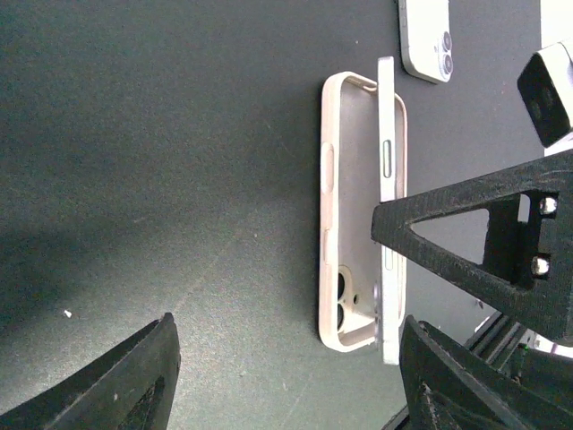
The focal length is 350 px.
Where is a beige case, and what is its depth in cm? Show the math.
Position in the image: (351, 255)
Opposite edges: (349, 350), (352, 73)
Apparent span = sqrt((352 - 349)**2 + (350 - 73)**2) = 277 px
Physical span ~ 15.1 cm
Depth = focal length * physical span / apparent span = 350 * 15.1 / 277 = 19.1 cm
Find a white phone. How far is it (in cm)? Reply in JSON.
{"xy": [424, 18], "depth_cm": 25.7}
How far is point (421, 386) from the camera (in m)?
0.08
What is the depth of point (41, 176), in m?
0.10
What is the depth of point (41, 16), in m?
0.10
